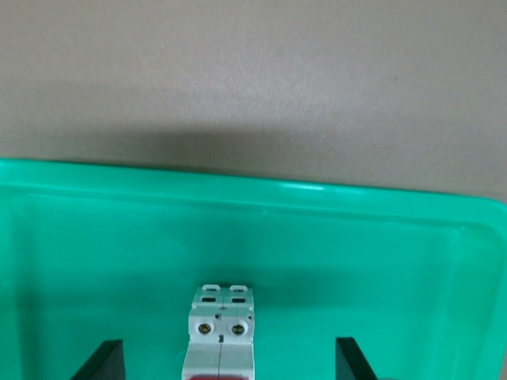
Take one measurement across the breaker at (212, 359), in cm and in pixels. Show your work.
Actual span ≈ 3.5 cm
Edge pixels: (184, 359), (254, 359)
Span in the image = 254 - 184 = 70 px
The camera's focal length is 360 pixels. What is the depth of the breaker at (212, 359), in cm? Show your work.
Depth = focal length · actual span / span in the image = 360 · 3.5 / 70 = 18.0 cm
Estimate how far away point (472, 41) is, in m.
0.205
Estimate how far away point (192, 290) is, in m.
0.235
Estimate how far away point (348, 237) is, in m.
0.229
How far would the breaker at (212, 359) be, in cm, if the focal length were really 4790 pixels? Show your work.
Depth = focal length · actual span / span in the image = 4790 · 3.5 / 70 = 239.5 cm
